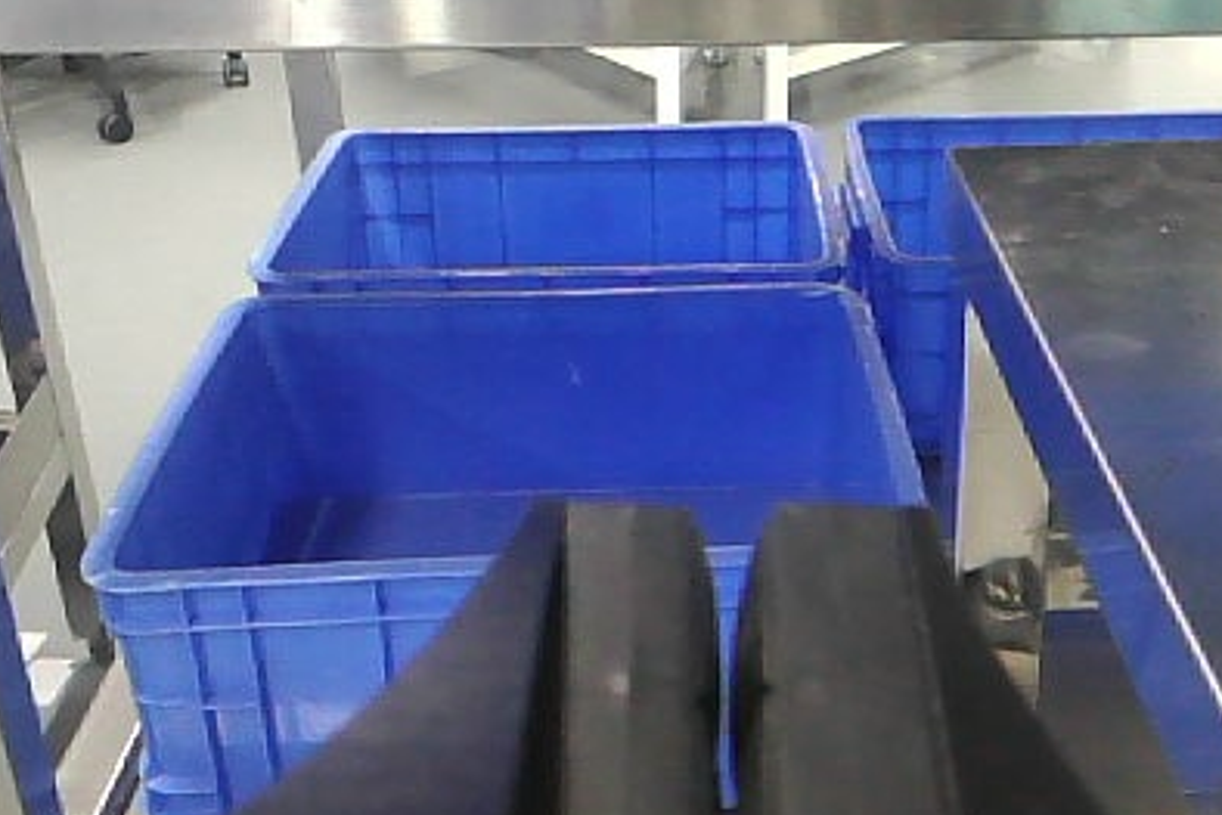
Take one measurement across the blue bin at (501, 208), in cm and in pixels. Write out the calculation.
Actual size ≈ 40.9 cm
Endpoints: (282, 213), (834, 202)
Size in the image = √((834 − 282)² + (213 − 202)²) = 552 px
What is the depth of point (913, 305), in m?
1.011
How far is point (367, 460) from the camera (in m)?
1.057
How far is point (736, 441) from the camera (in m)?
1.065
